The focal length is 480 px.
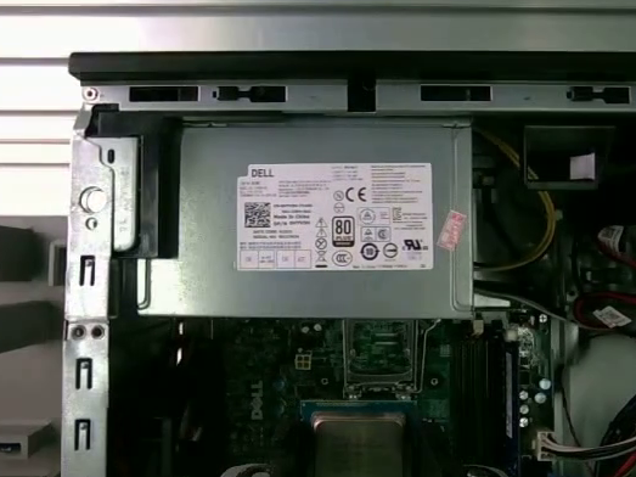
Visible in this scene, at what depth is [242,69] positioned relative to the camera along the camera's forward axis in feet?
0.60

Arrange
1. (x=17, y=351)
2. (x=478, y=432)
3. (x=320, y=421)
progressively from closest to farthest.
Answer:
(x=320, y=421) → (x=478, y=432) → (x=17, y=351)

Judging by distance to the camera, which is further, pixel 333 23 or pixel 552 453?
pixel 333 23

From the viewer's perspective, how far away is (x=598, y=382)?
1.087 ft

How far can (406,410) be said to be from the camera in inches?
5.98

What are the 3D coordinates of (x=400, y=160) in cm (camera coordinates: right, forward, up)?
(3.3, 19.2, 3.1)

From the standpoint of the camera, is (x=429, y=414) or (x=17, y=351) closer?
(x=429, y=414)

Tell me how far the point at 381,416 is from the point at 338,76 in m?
0.12

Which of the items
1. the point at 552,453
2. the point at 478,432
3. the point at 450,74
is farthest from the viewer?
the point at 478,432

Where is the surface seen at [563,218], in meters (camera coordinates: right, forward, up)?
(0.175, 0.335, 0.014)

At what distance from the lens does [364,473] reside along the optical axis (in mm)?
148

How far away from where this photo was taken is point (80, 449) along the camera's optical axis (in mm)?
176

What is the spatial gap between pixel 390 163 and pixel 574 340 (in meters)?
0.23

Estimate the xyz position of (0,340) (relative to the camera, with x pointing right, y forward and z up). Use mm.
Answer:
(-198, 302, -63)

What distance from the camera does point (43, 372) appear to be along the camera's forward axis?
13.68 inches

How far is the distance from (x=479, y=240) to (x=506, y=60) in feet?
0.59

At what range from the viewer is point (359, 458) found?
14.8 cm

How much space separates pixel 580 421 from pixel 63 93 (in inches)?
17.63

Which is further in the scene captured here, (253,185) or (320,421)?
(253,185)

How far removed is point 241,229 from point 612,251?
0.700 feet

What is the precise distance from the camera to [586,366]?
1.091 ft

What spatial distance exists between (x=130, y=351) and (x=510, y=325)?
238mm

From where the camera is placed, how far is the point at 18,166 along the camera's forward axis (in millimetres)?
365
